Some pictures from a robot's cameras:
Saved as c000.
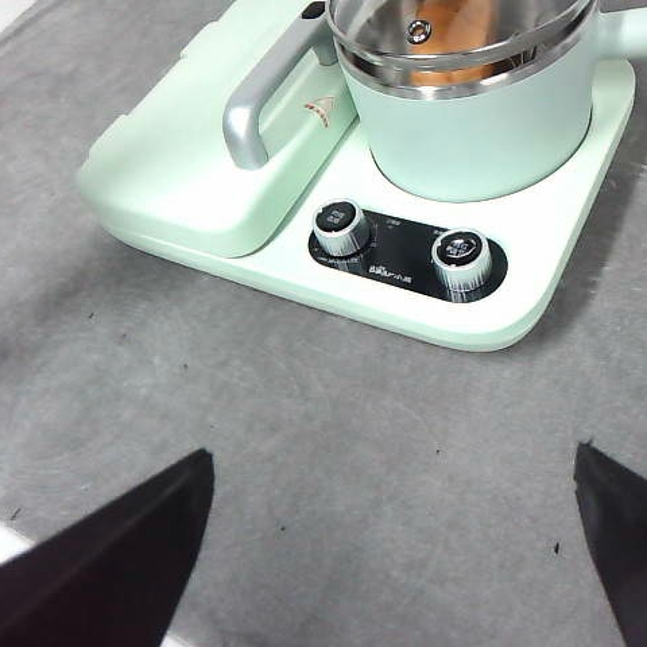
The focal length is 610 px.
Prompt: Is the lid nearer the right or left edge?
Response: right

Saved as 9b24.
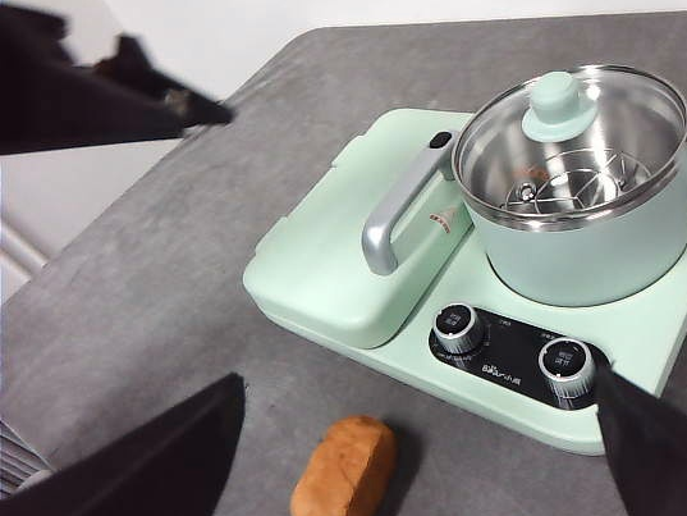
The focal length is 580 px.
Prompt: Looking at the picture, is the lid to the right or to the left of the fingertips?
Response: right

